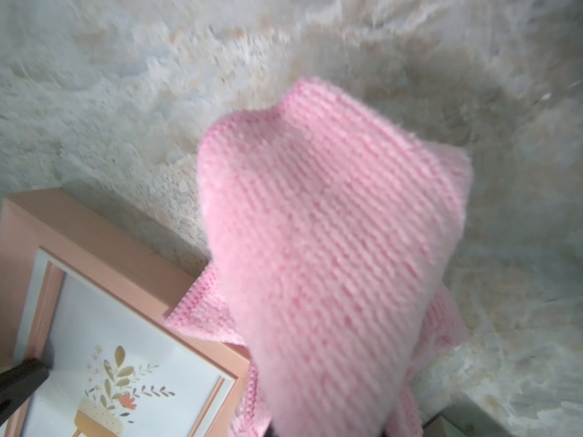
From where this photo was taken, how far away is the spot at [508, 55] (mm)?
74 millimetres.

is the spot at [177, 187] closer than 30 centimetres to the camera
Yes.

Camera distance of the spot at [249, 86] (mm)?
99 millimetres.

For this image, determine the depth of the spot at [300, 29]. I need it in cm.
8.9 centimetres.

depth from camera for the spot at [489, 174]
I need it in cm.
8.3 centimetres.

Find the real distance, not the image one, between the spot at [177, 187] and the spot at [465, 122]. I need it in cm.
12.0 centimetres.

